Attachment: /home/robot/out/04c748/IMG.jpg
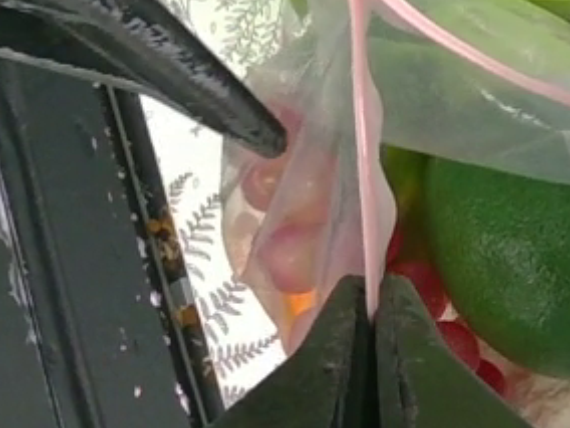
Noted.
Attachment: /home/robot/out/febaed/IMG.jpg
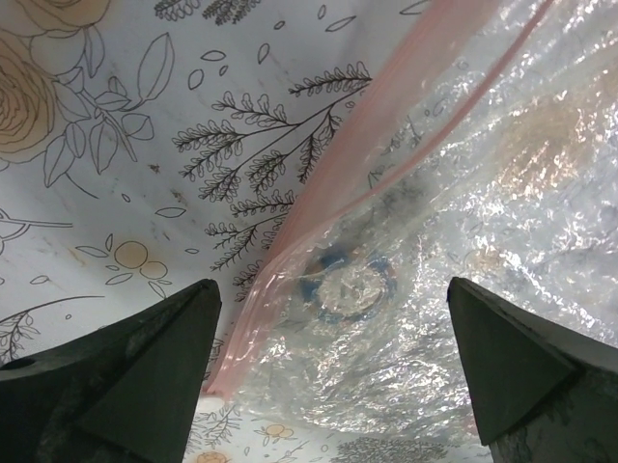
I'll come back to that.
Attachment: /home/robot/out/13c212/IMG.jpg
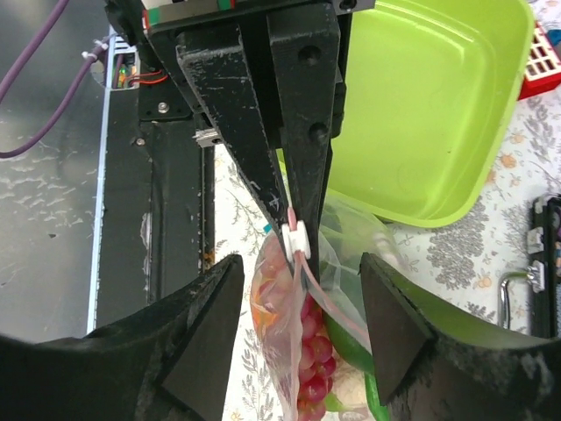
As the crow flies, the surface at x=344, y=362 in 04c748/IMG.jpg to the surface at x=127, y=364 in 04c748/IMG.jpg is 13 inches.
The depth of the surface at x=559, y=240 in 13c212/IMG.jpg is 16 inches.
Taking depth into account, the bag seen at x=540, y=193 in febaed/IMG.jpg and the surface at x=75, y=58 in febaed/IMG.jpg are 6 inches apart.
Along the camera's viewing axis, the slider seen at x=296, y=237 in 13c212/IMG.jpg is 7 inches out.
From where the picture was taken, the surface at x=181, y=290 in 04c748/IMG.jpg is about 17 inches away.
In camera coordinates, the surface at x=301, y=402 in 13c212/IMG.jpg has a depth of 11 inches.
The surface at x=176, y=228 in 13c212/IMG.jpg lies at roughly 19 inches from the camera.
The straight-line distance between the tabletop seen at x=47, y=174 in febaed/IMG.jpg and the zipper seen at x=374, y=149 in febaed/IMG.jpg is 4 inches.
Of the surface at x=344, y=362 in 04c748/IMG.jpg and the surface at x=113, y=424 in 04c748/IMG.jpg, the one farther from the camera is the surface at x=113, y=424 in 04c748/IMG.jpg.
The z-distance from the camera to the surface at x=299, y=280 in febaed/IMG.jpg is 7 inches.
